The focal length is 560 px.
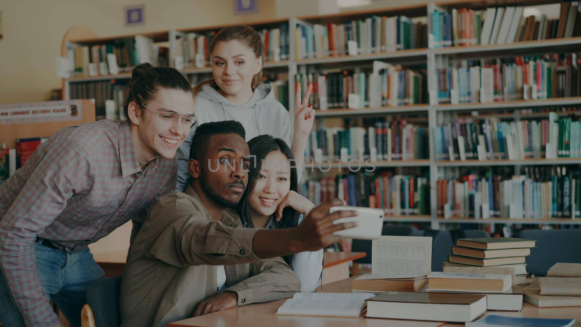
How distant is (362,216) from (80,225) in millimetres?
1124

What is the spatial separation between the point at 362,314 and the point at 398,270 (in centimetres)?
43

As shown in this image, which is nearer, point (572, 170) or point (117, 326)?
point (117, 326)

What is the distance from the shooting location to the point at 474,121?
4645mm

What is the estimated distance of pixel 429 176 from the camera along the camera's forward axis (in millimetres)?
4523

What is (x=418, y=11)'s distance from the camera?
179 inches

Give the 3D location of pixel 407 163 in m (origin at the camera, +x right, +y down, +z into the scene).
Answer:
(0.94, 0.00, 4.49)

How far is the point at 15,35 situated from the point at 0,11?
12.0 inches

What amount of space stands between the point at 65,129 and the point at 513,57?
3.98 meters

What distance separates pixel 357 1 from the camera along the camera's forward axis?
6.24 meters

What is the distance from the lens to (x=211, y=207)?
178 cm

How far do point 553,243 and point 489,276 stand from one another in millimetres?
1776

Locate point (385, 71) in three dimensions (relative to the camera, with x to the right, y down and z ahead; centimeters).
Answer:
(78, -75, 461)

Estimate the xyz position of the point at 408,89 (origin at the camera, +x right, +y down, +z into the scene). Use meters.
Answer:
(0.95, -0.59, 4.54)

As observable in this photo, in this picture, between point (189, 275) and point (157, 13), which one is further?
point (157, 13)

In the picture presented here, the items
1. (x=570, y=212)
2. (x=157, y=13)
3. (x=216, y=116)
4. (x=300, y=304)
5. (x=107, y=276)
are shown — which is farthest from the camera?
(x=157, y=13)

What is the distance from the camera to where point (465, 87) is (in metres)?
4.35

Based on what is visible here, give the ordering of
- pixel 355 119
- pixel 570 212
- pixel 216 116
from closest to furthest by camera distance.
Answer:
pixel 216 116 → pixel 570 212 → pixel 355 119

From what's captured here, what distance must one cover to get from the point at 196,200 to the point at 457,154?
10.3ft

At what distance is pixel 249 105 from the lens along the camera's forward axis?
2.68 m

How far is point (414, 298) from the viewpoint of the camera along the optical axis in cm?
141

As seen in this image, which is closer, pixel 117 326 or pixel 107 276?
pixel 117 326

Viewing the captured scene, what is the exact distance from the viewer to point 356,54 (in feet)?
15.3
